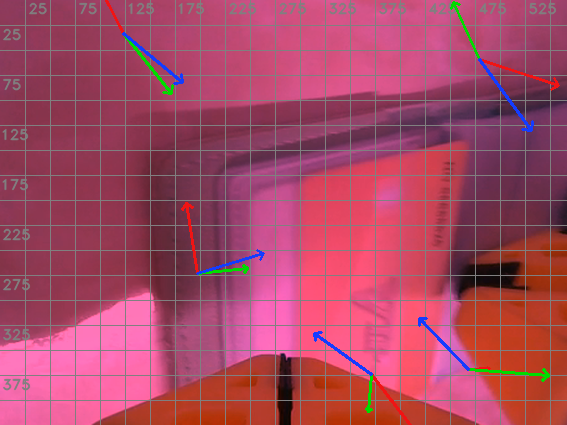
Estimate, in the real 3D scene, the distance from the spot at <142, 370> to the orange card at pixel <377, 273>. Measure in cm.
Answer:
6 centimeters
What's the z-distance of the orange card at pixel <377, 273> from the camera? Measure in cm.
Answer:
13 centimeters
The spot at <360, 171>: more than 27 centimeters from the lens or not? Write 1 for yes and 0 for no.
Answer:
0
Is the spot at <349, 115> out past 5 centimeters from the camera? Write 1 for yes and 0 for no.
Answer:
1
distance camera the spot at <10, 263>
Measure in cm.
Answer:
8 centimeters
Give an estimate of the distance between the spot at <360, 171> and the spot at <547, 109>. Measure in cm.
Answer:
8 centimeters
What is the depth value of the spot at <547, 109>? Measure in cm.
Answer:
15 centimeters
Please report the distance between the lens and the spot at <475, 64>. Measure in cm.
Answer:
13 centimeters
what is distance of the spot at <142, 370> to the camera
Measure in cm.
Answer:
11 centimeters
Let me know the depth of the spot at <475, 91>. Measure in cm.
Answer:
14 centimeters
